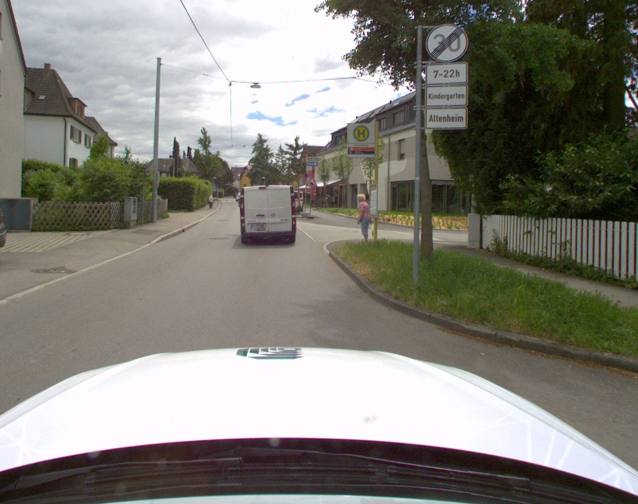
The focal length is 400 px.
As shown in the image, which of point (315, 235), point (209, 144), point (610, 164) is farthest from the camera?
point (209, 144)

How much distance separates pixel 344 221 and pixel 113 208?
51.5 feet

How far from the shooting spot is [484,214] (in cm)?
1278

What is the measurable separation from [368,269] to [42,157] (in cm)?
3477

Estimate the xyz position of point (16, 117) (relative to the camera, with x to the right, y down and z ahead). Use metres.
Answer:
(-17.11, -7.34, 19.51)

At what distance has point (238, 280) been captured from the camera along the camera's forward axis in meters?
7.39

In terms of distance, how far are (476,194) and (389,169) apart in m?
23.8

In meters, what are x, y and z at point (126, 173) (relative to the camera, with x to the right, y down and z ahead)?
(-8.70, -3.44, 16.50)

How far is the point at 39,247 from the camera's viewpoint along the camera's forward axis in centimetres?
1057

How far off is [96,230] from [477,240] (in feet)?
44.8

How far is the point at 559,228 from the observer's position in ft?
30.5

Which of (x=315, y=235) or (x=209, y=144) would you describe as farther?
(x=209, y=144)

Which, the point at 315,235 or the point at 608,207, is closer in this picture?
the point at 608,207

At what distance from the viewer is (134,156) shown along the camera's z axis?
1802cm

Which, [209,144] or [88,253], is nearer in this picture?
[88,253]

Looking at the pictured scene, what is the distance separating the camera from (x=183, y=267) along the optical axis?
872 cm

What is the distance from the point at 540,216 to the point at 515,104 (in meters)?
4.40

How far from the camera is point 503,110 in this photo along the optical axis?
11775 mm

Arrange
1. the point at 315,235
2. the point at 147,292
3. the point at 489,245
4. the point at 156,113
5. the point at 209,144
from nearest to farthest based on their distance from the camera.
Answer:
the point at 147,292 < the point at 489,245 < the point at 315,235 < the point at 156,113 < the point at 209,144

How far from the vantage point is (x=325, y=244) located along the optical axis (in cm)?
1295

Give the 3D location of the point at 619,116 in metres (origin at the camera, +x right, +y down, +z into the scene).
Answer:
(7.51, -3.47, 10.94)

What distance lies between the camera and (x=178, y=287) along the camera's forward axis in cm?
668

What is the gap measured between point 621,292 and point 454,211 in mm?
28486
